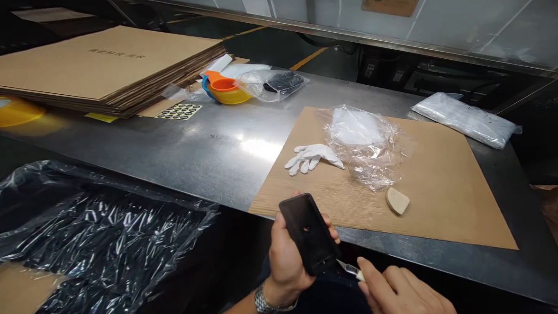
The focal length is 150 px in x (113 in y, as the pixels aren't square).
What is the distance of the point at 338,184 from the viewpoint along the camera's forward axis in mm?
326

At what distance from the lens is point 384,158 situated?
325 mm

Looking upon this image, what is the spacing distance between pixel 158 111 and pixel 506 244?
0.984 meters

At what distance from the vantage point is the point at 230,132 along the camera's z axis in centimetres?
50.1

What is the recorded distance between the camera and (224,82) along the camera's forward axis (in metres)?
0.563

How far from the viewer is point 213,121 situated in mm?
541

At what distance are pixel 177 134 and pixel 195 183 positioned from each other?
20.7cm

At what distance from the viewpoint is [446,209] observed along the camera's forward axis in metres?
0.229

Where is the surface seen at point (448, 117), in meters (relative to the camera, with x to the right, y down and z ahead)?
(0.532, -0.174, 0.327)

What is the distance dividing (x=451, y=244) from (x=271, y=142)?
50.5cm

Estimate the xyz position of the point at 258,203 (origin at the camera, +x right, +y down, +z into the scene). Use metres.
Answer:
(-0.036, 0.129, 0.354)

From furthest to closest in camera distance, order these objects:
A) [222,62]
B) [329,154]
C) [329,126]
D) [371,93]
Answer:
[222,62]
[371,93]
[329,126]
[329,154]

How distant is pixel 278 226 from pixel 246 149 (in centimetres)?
29.3

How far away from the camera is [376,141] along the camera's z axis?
1.164 feet

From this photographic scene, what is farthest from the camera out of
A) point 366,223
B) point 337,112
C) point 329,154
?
point 337,112

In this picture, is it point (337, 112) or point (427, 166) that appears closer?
point (427, 166)

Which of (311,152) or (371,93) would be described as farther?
(371,93)

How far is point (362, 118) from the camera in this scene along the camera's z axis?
0.400 meters

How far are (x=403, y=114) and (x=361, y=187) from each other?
39.5cm

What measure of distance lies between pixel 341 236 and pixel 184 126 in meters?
0.558

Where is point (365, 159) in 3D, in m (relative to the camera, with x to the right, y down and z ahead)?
(0.216, 0.009, 0.340)

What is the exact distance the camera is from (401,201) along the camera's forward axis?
0.251 meters

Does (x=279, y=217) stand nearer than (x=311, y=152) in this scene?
Yes
